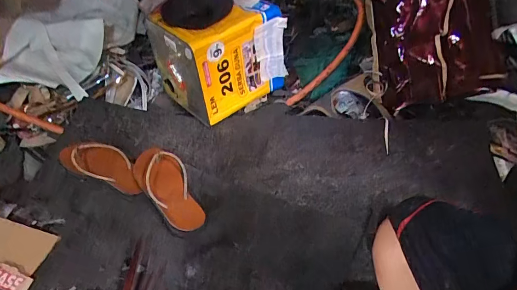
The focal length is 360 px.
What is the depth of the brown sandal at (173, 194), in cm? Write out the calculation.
Edge pixels: (145, 150), (197, 229)
Real size ≈ 19.5 cm
Apparent size = √((197 − 145)² + (229 − 150)²) = 95 px
Distance from the camera = focal length × real size / apparent size = 360 × 19.5 / 95 = 73.9 cm
